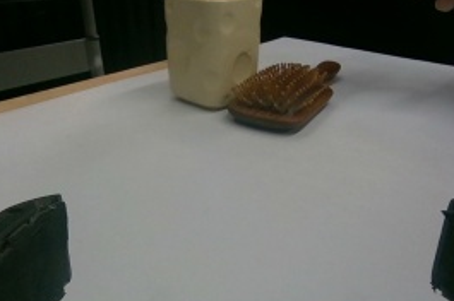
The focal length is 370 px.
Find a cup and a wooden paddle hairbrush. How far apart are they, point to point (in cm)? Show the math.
Cup: pixel (211, 17), depth ≈ 35.1 cm
Wooden paddle hairbrush: pixel (283, 96), depth ≈ 36.2 cm
Difference in the image plane ≈ 10.0 cm
Depth difference = 36.2 − 35.1 = 1.1 cm
Straight-line distance = √(difference in the image plane² + depth difference²) = √(10.0² + 1.1²) = 10.1 cm
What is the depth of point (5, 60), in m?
1.564
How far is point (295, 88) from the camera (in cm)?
37.7
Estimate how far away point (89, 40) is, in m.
1.758
